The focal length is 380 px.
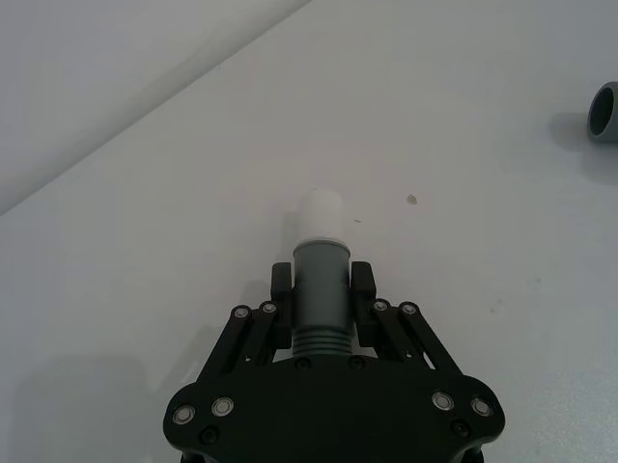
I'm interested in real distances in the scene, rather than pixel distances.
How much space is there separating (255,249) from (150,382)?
6.4 cm

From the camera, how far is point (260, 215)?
171 millimetres

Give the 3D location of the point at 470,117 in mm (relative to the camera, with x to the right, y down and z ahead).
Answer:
(89, -63, 206)

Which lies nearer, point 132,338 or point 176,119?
point 132,338

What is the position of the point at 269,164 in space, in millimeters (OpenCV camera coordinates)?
(-19, -33, 185)

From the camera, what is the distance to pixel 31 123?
194 mm

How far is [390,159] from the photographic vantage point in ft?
0.62

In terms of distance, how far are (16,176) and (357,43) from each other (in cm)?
20.5

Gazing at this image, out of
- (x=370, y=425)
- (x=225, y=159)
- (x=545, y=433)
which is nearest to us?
(x=370, y=425)

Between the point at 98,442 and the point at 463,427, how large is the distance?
0.384 feet

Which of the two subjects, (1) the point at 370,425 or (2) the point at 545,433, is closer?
(1) the point at 370,425

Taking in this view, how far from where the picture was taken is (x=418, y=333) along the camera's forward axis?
135mm

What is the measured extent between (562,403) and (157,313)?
0.16 m

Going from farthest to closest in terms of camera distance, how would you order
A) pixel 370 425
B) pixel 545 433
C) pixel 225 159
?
pixel 225 159 → pixel 545 433 → pixel 370 425

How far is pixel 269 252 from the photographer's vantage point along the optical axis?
163 millimetres

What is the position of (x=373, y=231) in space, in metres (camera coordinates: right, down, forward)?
(0.029, -0.001, 0.170)

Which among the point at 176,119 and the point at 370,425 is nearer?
the point at 370,425

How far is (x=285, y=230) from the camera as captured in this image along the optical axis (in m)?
0.17

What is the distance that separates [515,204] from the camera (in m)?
0.18

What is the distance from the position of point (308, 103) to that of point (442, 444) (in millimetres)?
171

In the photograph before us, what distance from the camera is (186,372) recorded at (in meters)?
0.14

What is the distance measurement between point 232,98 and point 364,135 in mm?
75

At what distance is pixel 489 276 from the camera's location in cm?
16.3
